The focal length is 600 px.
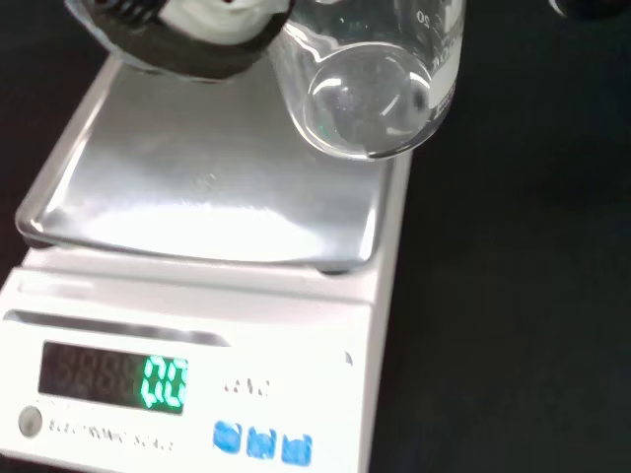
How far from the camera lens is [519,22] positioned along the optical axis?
393 mm

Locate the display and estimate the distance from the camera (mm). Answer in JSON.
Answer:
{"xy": [163, 383], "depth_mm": 280}

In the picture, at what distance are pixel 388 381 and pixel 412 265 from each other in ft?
0.20

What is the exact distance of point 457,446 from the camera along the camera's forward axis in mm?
279

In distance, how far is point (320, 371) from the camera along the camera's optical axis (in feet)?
0.87

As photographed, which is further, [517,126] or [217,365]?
[517,126]

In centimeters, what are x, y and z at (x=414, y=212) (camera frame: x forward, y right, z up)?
(33.3, 5.3, 1.4)

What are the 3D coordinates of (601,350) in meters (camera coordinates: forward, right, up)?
(0.282, 0.132, -0.053)

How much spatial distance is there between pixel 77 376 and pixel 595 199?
0.28 metres

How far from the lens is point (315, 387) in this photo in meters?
0.26

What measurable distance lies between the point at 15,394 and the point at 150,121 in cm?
15.6

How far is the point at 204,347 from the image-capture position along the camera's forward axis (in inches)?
11.00

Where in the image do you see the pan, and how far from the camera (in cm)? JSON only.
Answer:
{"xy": [197, 187], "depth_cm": 30.7}

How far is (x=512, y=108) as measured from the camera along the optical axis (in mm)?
357

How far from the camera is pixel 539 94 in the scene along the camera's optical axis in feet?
1.18

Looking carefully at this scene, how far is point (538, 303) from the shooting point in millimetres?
297

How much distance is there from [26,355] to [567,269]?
0.884ft

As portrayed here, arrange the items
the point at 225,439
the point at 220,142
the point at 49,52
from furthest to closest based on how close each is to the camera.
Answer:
the point at 49,52 > the point at 220,142 > the point at 225,439

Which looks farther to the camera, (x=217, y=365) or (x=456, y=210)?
(x=456, y=210)
